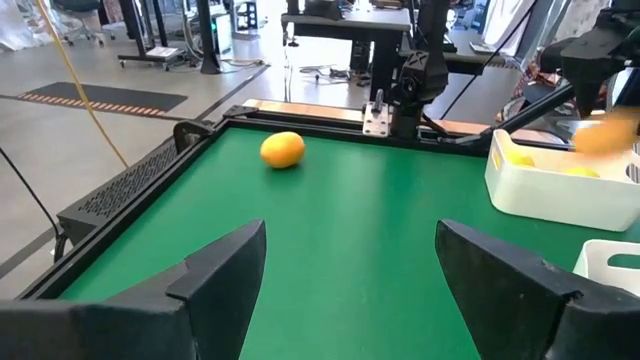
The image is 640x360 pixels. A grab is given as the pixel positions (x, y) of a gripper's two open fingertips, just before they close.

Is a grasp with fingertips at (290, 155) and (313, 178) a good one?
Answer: No

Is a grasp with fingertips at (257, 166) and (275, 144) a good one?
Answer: Yes

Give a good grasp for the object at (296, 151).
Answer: [[260, 160], [306, 149]]

